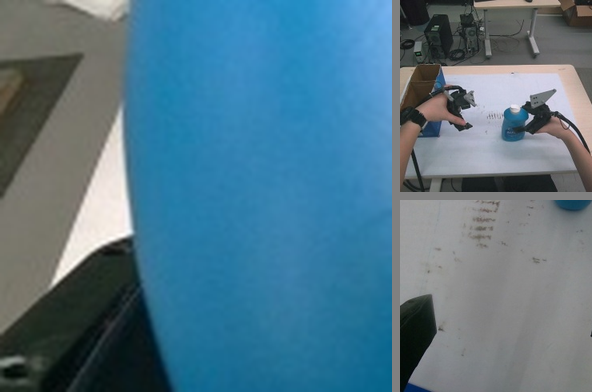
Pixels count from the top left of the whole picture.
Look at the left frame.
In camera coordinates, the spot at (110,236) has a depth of 30.5 centimetres.
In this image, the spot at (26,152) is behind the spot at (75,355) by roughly 152.6 centimetres.
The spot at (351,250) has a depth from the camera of 4.6 centimetres.
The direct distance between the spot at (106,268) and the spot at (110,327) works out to 1.2 centimetres.
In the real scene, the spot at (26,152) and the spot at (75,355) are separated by 155.8 centimetres, point to point.
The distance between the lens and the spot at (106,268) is 9.2 centimetres.
